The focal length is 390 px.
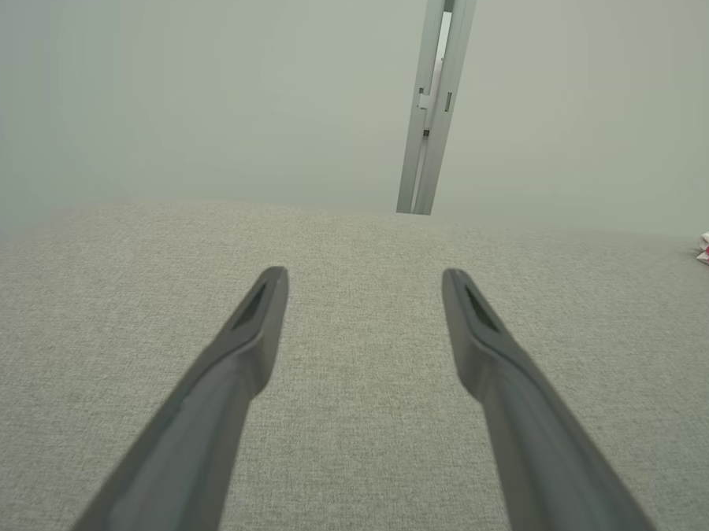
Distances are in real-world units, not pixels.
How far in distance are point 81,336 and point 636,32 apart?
0.965 metres

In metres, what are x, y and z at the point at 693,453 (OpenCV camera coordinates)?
(0.213, 0.119, 0.234)

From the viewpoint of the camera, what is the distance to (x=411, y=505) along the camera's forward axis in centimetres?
19.9

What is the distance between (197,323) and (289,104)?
576 mm

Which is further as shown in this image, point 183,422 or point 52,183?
point 52,183

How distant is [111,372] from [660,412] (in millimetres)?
367

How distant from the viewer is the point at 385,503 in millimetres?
199

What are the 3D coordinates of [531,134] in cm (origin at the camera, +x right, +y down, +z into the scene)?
(36.2, -27.0, 77.7)

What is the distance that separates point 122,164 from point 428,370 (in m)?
0.792

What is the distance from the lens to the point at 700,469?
22.7cm

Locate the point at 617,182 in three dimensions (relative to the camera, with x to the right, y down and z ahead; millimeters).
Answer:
(582, -186, 838)

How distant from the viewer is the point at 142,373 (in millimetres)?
248

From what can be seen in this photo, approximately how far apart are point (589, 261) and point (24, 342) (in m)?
0.531

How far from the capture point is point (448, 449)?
0.224 metres

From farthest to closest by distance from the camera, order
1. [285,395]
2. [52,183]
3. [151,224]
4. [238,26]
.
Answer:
[52,183], [238,26], [151,224], [285,395]

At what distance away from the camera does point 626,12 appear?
67.1 cm

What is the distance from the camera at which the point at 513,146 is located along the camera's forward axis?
78.9cm

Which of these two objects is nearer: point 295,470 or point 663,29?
point 295,470

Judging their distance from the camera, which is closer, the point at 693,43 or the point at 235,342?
the point at 235,342

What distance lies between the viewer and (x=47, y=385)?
232mm

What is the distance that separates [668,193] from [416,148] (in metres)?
0.598

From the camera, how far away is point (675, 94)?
747 millimetres

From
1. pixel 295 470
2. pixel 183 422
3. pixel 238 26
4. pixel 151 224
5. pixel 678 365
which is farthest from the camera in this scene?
pixel 238 26
